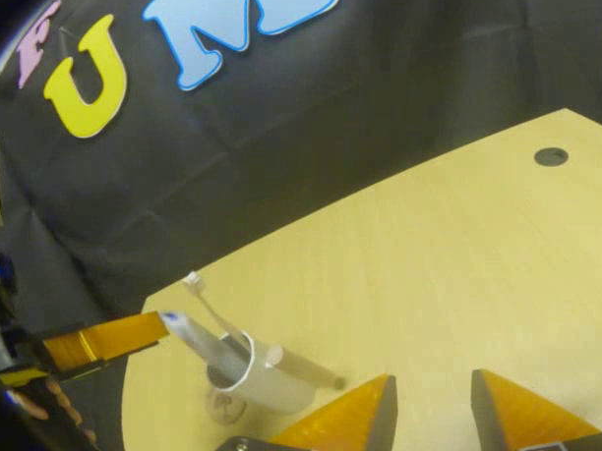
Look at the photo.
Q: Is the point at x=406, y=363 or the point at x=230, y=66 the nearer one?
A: the point at x=406, y=363
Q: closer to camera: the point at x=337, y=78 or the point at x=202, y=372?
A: the point at x=202, y=372
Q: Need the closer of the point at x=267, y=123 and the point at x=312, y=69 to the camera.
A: the point at x=312, y=69
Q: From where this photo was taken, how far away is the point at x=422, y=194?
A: 494 mm
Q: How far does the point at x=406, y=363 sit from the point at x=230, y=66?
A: 633 mm
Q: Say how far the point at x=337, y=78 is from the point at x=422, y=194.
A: 296 mm
